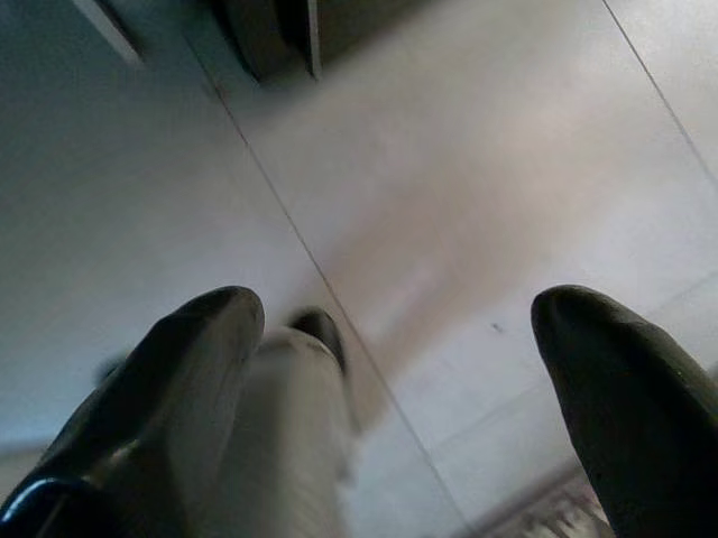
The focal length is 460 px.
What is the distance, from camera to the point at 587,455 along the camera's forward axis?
0.270 ft

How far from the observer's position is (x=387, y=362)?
612mm

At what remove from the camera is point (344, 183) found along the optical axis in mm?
610

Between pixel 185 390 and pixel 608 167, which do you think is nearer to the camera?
pixel 185 390

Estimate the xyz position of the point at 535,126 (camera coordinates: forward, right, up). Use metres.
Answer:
(0.634, 0.249, 0.198)

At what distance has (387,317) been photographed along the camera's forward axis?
0.610 metres

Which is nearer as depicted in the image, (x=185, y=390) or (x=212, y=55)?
(x=185, y=390)

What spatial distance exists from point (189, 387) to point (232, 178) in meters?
0.574

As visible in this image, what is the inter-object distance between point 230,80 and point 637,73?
579 mm

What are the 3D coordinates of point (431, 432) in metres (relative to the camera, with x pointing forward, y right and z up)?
(0.616, 0.099, -0.225)

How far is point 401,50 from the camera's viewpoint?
24.34 inches

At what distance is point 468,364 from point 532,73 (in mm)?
419

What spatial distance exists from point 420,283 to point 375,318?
0.077 m

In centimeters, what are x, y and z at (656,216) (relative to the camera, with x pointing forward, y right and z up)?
(64.1, 42.5, 7.1)

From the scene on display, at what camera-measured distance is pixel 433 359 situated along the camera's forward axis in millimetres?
610

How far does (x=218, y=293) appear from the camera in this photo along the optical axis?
92mm

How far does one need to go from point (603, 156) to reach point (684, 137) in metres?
0.127

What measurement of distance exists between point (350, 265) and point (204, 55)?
13.44 inches

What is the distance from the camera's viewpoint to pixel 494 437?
24.09 inches

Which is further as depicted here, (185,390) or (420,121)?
(420,121)

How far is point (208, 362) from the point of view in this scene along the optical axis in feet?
0.237
